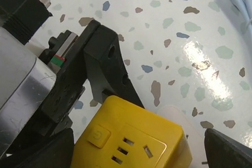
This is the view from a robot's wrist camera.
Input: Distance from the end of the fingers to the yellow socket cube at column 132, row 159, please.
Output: 0.8 inches.
